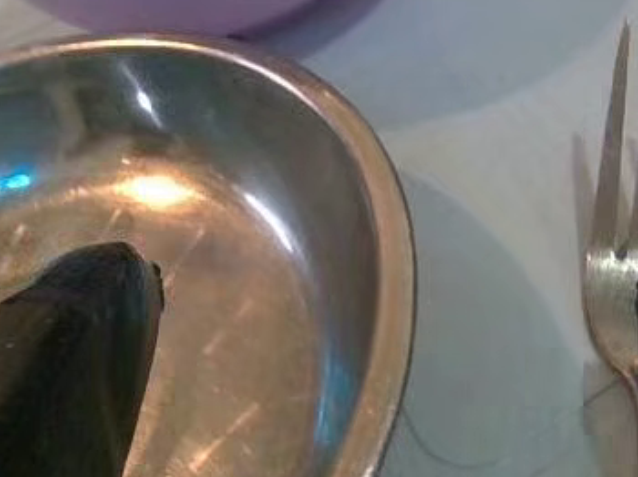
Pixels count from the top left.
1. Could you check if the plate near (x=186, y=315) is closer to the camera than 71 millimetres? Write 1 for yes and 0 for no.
0
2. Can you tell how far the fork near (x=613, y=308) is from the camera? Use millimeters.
125
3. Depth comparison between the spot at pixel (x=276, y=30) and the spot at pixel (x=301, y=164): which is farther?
spot at pixel (x=276, y=30)
